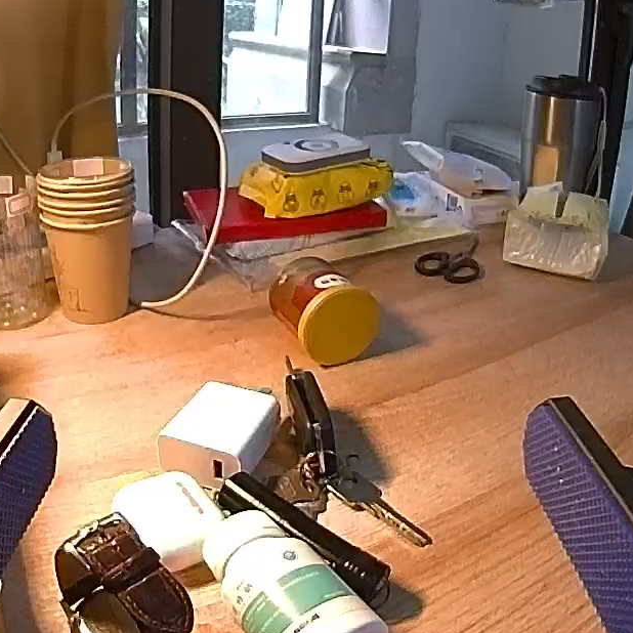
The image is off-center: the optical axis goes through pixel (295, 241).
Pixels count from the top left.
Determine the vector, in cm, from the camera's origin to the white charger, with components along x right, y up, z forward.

(-3.5, -10.3, 30.1)

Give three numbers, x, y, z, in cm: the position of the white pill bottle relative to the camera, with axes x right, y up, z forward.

(0.6, -12.9, 19.0)

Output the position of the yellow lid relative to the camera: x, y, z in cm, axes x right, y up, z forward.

(2.3, -5.3, 39.4)

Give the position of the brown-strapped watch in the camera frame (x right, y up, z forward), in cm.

(-5.2, -11.8, 17.2)

